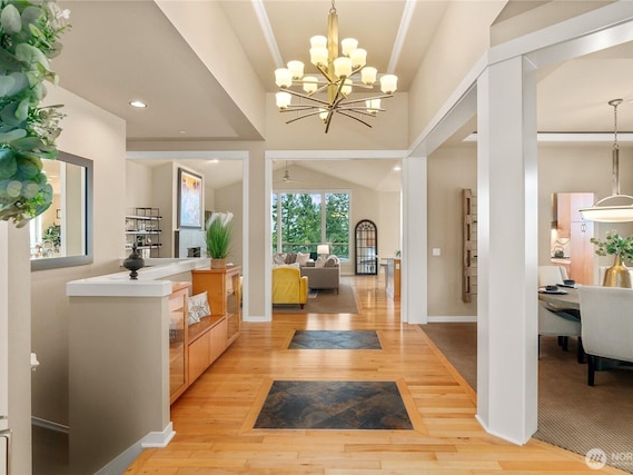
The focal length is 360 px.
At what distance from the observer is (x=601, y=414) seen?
2541 mm

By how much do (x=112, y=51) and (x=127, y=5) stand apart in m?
0.70

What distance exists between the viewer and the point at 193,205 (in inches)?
411

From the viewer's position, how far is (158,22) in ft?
7.56

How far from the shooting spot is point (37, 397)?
134 inches

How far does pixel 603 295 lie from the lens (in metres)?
2.84

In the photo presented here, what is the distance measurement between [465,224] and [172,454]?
4618 millimetres

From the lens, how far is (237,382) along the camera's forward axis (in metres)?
3.29

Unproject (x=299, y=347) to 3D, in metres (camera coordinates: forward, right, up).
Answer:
(4.24, -0.19, -1.30)

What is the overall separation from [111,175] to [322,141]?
2797 mm

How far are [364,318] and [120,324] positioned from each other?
387cm

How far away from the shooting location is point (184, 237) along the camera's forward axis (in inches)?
383

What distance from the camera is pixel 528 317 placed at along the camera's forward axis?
2160 millimetres

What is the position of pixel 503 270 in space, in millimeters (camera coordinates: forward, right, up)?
(2239, 1194, -213)

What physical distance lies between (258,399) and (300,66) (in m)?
2.82

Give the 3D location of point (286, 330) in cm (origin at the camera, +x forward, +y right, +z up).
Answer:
(497, -41, -129)

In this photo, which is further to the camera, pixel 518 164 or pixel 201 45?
pixel 201 45

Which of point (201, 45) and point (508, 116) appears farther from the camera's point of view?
point (201, 45)

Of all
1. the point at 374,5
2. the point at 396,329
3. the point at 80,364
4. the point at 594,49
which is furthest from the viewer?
the point at 396,329

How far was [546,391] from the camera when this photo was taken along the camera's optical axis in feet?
9.65

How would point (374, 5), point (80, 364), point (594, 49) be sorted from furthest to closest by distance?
point (374, 5) → point (80, 364) → point (594, 49)

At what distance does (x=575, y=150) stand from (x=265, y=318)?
5.44m

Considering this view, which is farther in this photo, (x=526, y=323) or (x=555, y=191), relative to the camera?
(x=555, y=191)
